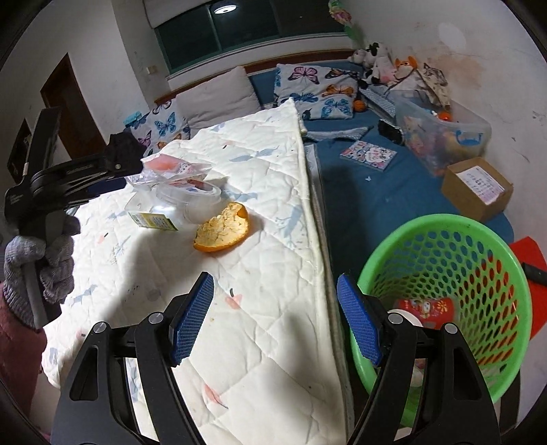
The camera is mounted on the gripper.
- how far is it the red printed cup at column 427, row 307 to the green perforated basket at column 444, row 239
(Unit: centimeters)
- The estimated distance from the green perforated basket at column 444, row 239 to the red printed cup at column 427, row 307 is 11.1 cm.
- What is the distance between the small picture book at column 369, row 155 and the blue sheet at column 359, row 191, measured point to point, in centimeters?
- The Euclidean distance from the small picture book at column 369, row 155 to the blue sheet at column 359, row 191 measures 23.8 cm.
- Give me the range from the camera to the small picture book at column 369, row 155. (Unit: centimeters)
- Looking through the camera, the small picture book at column 369, row 155 is about 79.6 cm away.
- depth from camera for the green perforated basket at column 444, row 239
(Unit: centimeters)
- The scene depth at the green perforated basket at column 444, row 239 is 23.4 cm.
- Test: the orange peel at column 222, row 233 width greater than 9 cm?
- no
